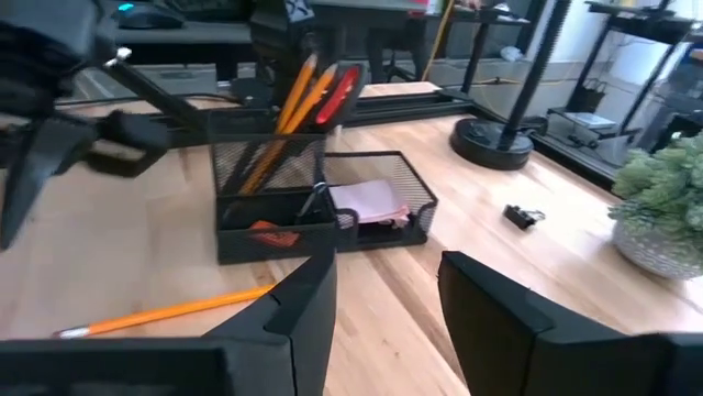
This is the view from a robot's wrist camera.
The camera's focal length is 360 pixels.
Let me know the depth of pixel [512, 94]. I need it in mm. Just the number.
3732

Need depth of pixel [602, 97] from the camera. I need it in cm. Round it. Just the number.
312

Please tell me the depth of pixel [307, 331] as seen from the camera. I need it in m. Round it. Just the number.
0.07

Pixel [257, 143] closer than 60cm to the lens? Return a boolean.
true

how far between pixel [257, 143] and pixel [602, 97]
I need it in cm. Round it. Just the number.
369

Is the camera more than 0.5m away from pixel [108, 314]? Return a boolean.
false

